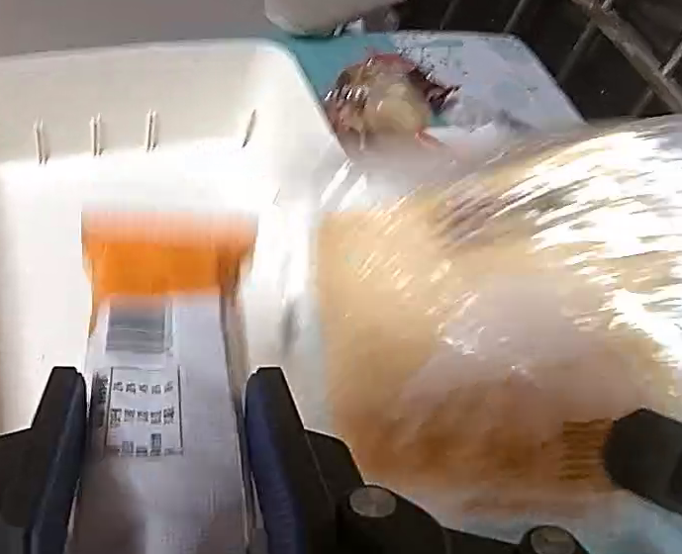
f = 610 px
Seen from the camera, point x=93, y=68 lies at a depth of 32.7 cm.
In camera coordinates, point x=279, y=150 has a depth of 39.4 cm.
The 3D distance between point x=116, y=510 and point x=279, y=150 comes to 32.4 cm.
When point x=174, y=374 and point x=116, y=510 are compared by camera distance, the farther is point x=174, y=374.
